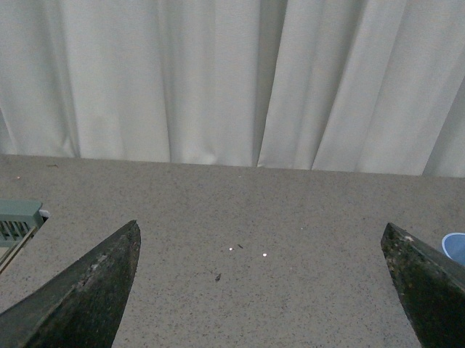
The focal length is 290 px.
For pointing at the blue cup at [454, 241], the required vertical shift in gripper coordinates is down.
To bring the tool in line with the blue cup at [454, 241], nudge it right.
